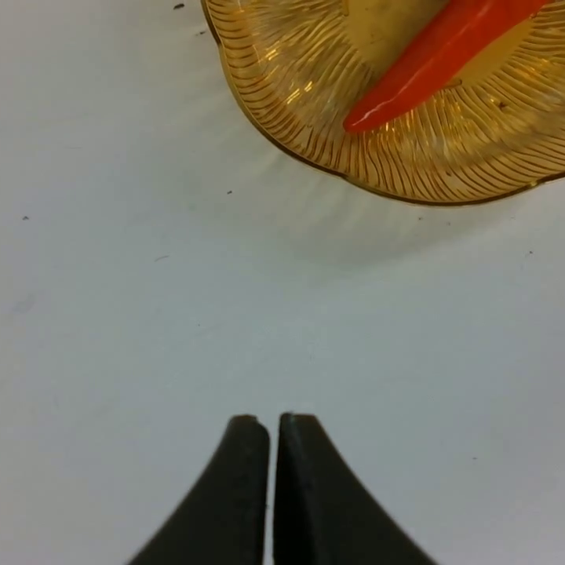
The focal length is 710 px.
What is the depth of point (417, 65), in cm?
35.6
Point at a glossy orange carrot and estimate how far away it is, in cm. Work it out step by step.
Pixel: (469, 24)
Opposite edges: (420, 31), (455, 75)
Size in pixels = sqrt((455 - 420)**2 + (75 - 31)**2) = 56 px
Real size ~ 2.9 cm
Depth = focal length * real size / size in pixels = 710 * 2.9 / 56 = 36.8 cm
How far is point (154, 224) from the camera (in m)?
0.394
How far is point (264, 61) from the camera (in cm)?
37.3
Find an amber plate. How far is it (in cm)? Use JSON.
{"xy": [563, 92], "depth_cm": 36.8}
